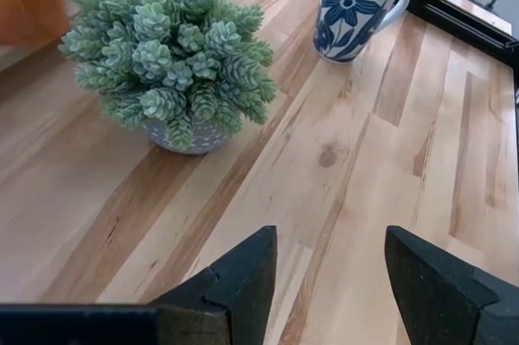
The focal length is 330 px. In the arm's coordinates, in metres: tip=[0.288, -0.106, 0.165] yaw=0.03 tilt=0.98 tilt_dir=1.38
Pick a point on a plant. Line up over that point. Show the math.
Plant: at (164, 35)
Where the gripper would land: (247, 332)
Offset right in the image: about -0.090 m
Offset up in the image: about 0.146 m
Image right, in the arm's axes = (cos(yaw), sin(yaw)) = (cos(0.03), sin(0.03)) = (1.000, 0.030)
Image up, in the arm's axes = (-sin(yaw), cos(yaw)) = (-0.030, 1.000)
Move = offset right * image right + offset up * image up = -0.090 * (1.000, 0.030) + 0.146 * (-0.030, 1.000) = (-0.094, 0.143) m
New position = tip + move = (0.288, -0.106) + (-0.094, 0.143) = (0.194, 0.037) m
Length of the move = sqrt((-0.094)^2 + 0.143^2) = 0.171 m
Lined up before the move (within 0.02 m)? 0.171 >= 0.02, so no
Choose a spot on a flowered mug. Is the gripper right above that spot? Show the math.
Flowered mug: at (351, 19)
Where the gripper would land: (247, 332)
Offset right in the image: about 0.075 m
Offset up in the image: about 0.336 m
Image right, in the arm's axes = (cos(yaw), sin(yaw)) = (cos(0.03), sin(0.03)) = (1.000, 0.030)
Image up, in the arm's axes = (-sin(yaw), cos(yaw)) = (-0.030, 1.000)
Move = offset right * image right + offset up * image up = 0.075 * (1.000, 0.030) + 0.336 * (-0.030, 1.000) = (0.065, 0.338) m
New position = tip + move = (0.288, -0.106) + (0.065, 0.338) = (0.353, 0.232) m
Length of the move = sqrt(0.065^2 + 0.338^2) = 0.344 m
Lined up (within 0.02 m)? 0.344 >= 0.02, so no
